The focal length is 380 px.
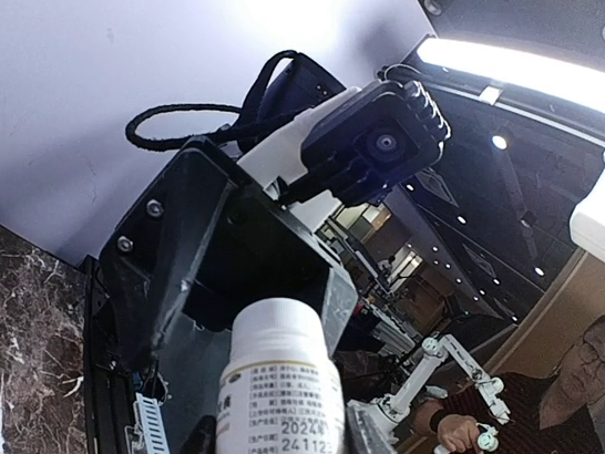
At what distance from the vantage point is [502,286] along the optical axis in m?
5.33

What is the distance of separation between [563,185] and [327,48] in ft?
11.91

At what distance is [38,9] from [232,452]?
2.375 feet

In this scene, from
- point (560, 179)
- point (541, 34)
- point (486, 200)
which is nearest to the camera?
point (541, 34)

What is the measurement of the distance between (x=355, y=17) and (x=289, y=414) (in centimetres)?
82.3

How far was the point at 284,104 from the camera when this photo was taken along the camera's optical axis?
21.7 centimetres

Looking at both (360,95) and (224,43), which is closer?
(360,95)

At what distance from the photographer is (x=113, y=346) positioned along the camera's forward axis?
537 mm

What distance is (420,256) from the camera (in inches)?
211.36

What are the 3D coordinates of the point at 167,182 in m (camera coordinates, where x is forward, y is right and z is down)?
(0.131, -0.049, -0.016)

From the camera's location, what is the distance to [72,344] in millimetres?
477

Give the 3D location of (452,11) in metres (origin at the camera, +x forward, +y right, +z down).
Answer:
(2.214, 1.062, -1.482)

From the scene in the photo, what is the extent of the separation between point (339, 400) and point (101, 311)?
1.953ft

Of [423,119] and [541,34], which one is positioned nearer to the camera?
[423,119]

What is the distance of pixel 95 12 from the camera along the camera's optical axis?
1.699 ft

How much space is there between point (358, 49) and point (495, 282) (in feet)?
18.45

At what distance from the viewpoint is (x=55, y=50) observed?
0.51 m

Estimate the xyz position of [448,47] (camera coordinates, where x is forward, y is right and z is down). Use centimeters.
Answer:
(62.0, 27.5, -33.2)

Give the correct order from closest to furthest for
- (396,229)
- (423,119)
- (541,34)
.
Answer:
(423,119)
(541,34)
(396,229)

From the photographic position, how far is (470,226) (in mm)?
5143

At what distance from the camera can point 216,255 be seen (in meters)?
0.17

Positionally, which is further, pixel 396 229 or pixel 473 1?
pixel 396 229

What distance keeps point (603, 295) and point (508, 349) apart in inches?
28.45
